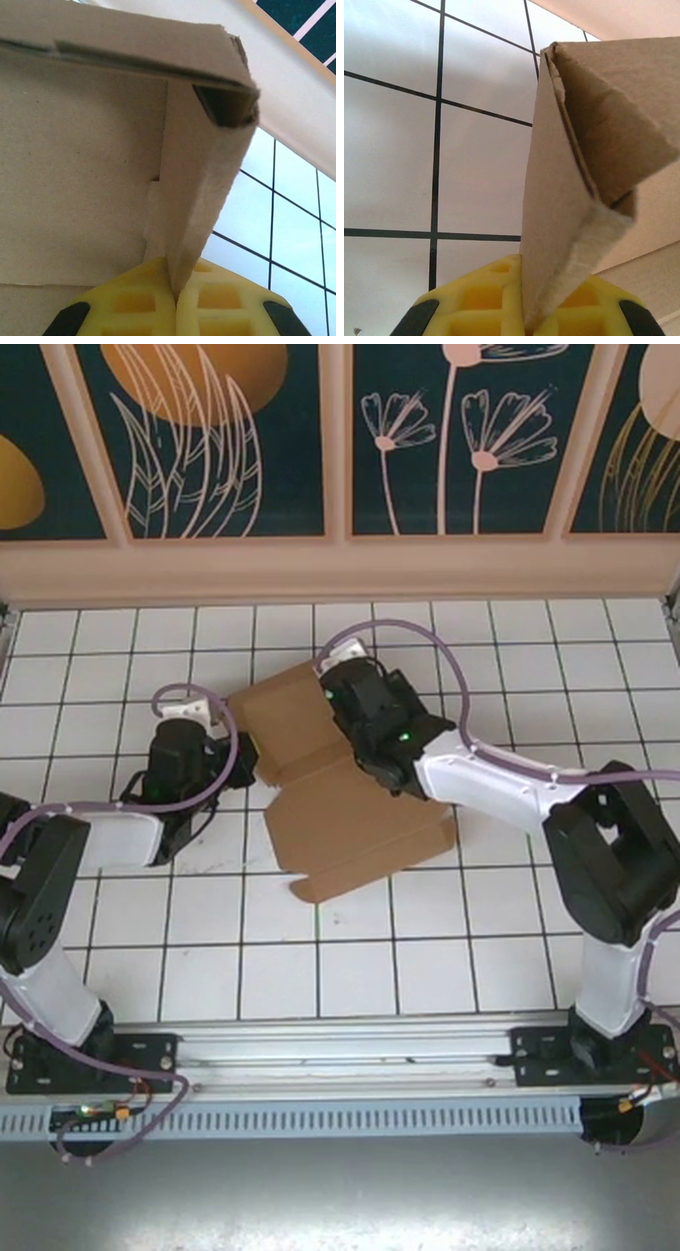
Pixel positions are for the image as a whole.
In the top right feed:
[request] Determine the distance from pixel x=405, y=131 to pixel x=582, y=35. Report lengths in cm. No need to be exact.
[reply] roughly 30 cm
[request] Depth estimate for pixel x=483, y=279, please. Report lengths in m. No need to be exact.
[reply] roughly 0.07 m
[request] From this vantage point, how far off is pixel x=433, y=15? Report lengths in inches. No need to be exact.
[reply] roughly 10 in
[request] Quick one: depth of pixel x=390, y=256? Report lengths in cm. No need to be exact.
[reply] roughly 14 cm
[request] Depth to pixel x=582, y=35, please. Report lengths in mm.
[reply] roughly 378 mm
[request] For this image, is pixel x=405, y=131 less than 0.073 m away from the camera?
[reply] no
